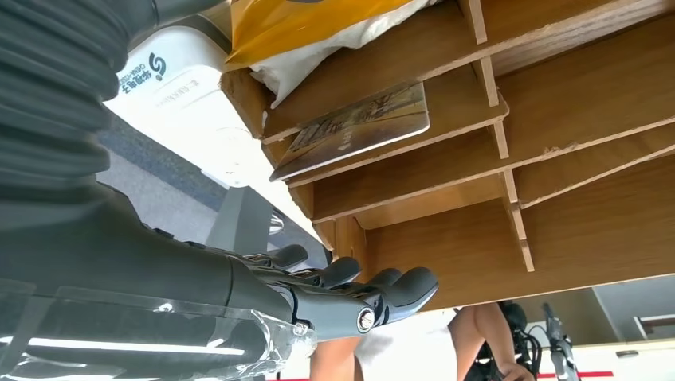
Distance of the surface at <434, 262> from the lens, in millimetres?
232 millimetres from the camera.

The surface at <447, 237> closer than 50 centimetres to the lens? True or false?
True.

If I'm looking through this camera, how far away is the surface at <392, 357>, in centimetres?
84.6 centimetres.

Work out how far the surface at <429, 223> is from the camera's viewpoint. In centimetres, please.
That's 24.7 centimetres.

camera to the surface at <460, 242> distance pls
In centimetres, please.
I'd estimate 23.1 centimetres.

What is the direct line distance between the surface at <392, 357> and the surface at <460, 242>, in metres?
Close to 0.717 metres.

